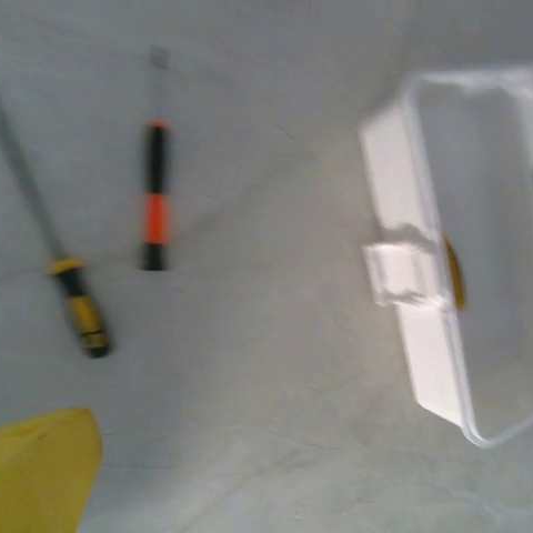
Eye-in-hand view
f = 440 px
Is the claim 'the orange-and-black handle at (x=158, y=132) is not on the left side of the photo' correct? Return JSON.
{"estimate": "no"}
If the orange-and-black handle were nudged away from the picture's centre line, which way would it travel, right or left? Return JSON.
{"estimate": "left"}
